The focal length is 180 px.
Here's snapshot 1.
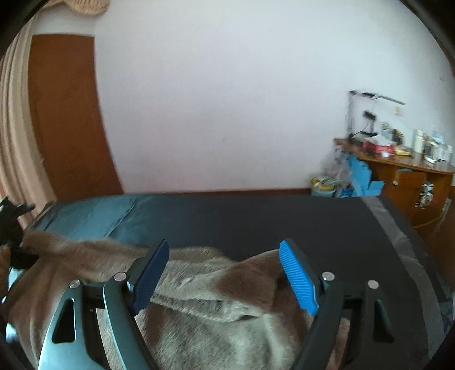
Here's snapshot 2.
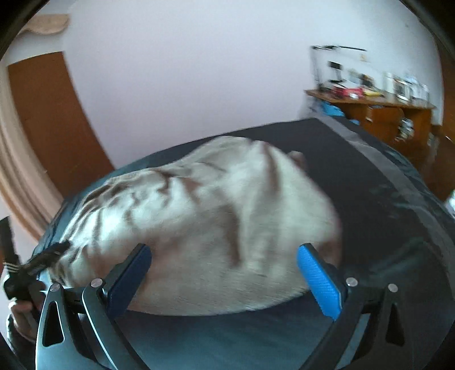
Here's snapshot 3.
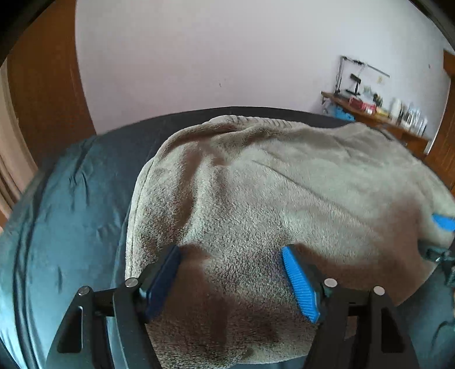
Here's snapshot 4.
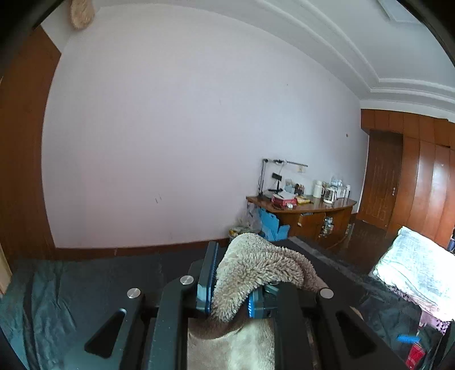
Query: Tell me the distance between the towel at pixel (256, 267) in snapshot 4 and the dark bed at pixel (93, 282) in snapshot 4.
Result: approx. 0.504 m
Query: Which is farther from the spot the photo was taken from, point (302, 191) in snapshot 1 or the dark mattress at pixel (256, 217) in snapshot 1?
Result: point (302, 191) in snapshot 1
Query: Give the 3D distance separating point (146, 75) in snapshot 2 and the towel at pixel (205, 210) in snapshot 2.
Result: approx. 1.527 m
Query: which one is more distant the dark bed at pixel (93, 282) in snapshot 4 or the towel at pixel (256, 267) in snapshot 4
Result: the dark bed
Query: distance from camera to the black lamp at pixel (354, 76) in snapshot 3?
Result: approx. 1.139 m
